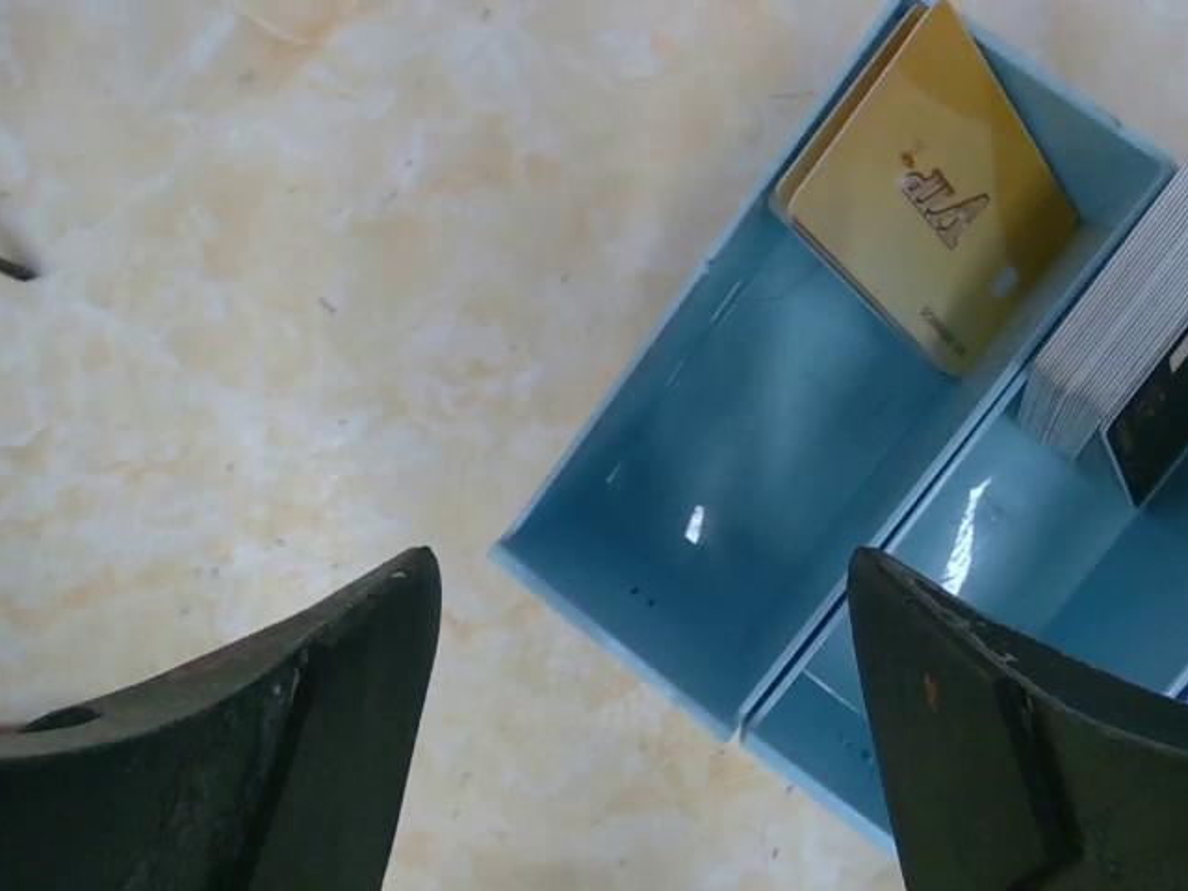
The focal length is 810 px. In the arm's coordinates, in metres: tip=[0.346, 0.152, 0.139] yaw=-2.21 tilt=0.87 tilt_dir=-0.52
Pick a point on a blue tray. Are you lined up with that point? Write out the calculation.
Blue tray: at (776, 431)
Going straight down, the gripper lands at: (698, 510)
Offset right in the picture ≈ 0.025 m
Offset up in the picture ≈ 0.026 m
Picture right, in the arm's axes = (cos(yaw), sin(yaw)) = (cos(-2.21), sin(-2.21)) = (-0.597, -0.803)
Picture up, in the arm's axes = (-sin(yaw), cos(yaw)) = (0.803, -0.597)
Move = offset right × picture right + offset up × picture up = 0.025 × (-0.597, -0.803) + 0.026 × (0.803, -0.597) = (0.006, -0.036) m
New position = tip + move = (0.346, 0.152) + (0.006, -0.036) = (0.352, 0.116) m
Distance to move = √(0.006² + (-0.036)²) = 0.036 m
Lined up (within 0.02 m)? 0.036 ≥ 0.02, so no
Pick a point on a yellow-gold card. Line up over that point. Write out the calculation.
Yellow-gold card: at (917, 193)
Going straight down, the gripper lands at: (698, 510)
Offset right in the picture ≈ 0.057 m
Offset up in the picture ≈ 0.081 m
Picture right, in the arm's axes = (cos(yaw), sin(yaw)) = (cos(-2.21), sin(-2.21)) = (-0.597, -0.803)
Picture up, in the arm's axes = (-sin(yaw), cos(yaw)) = (0.803, -0.597)
Move = offset right × picture right + offset up × picture up = 0.057 × (-0.597, -0.803) + 0.081 × (0.803, -0.597) = (0.031, -0.094) m
New position = tip + move = (0.346, 0.152) + (0.031, -0.094) = (0.377, 0.058) m
Distance to move = √(0.031² + (-0.094)²) = 0.099 m
Lined up already (within 0.02 m)? 0.099 ≥ 0.02, so no
